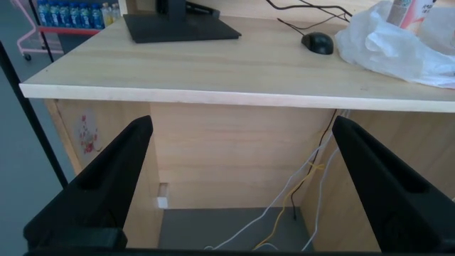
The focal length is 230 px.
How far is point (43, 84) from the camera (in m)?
0.29
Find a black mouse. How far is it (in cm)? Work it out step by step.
Position in the image: (318, 42)
Endpoints: (301, 40), (333, 45)
Apparent span = √((333 − 301)² + (45 − 40)²) = 32 px
Physical span ≈ 7.0 cm
Depth = focal length × physical span / apparent span = 230 × 7.0 / 32 = 50.3 cm
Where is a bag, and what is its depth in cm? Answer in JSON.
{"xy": [378, 46], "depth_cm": 36.2}
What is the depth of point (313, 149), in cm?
103.0
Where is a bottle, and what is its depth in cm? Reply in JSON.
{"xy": [75, 15], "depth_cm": 144.3}
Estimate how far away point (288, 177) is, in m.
1.14
